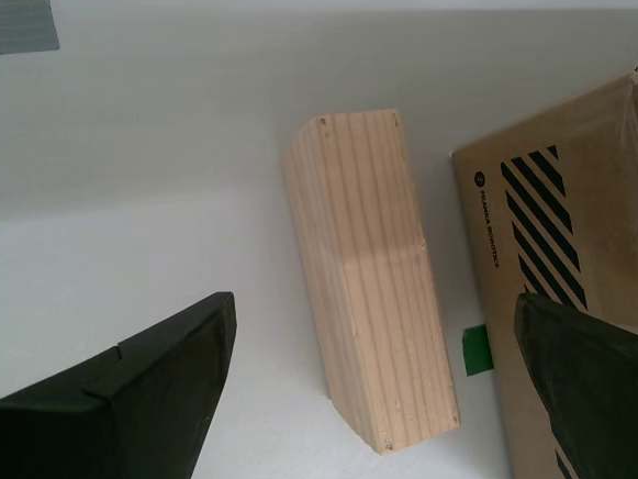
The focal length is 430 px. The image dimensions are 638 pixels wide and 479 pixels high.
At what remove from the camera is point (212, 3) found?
0.205m

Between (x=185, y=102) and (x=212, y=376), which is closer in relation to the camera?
(x=212, y=376)

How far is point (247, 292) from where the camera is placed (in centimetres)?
20.2

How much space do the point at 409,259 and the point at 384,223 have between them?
0.053ft

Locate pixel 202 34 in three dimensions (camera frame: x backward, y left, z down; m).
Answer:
(-0.203, 0.055, -0.096)

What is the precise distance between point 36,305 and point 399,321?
0.147 m

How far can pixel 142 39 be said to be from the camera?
19.6 centimetres

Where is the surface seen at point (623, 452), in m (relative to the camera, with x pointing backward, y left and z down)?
(-0.070, -0.051, 0.036)

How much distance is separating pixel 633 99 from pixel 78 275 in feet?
0.704

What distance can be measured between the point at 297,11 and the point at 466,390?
0.215 m

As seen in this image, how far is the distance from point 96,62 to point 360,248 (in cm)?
14.4

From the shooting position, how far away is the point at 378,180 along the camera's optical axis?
15.7 cm

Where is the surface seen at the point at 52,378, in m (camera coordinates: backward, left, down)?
(-0.064, 0.039, 0.020)

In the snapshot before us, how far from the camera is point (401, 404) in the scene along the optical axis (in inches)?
6.07

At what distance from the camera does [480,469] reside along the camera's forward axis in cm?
22.7

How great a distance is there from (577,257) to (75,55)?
0.738 ft

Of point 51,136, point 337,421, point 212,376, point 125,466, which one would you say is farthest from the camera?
point 337,421

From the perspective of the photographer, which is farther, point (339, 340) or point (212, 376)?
point (339, 340)

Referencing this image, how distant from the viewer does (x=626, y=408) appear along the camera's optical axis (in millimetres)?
69

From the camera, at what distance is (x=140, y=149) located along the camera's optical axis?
0.636 ft

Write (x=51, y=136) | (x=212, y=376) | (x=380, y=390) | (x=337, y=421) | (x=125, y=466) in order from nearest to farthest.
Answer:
(x=125, y=466)
(x=212, y=376)
(x=380, y=390)
(x=51, y=136)
(x=337, y=421)

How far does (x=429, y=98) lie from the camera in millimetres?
232
